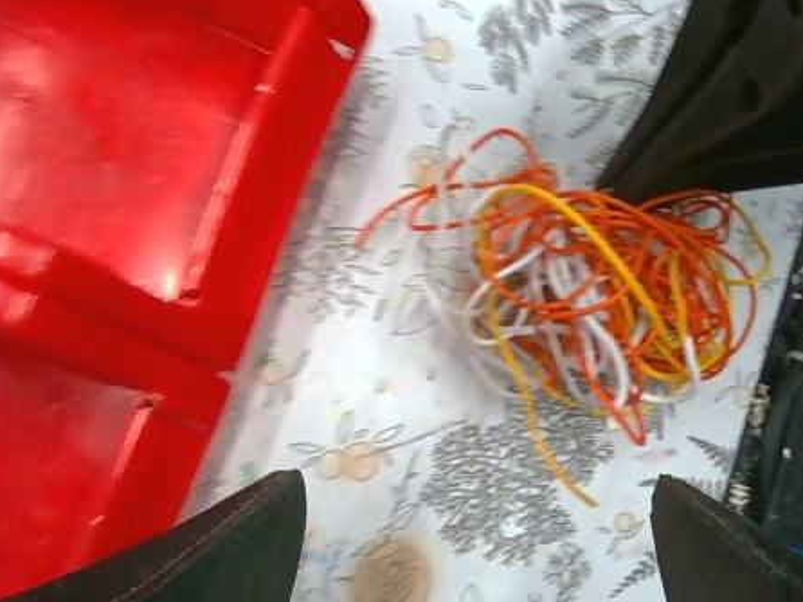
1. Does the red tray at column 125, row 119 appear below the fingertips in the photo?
No.
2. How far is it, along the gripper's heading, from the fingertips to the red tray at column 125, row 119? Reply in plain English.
Counting only the direction the gripper points, the red tray at column 125, row 119 is ahead of the jaw tips by 13.0 cm.
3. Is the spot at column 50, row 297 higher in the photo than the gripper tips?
Yes.
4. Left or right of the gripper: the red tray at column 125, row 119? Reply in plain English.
To bring the tool in line with the red tray at column 125, row 119, nudge it left.
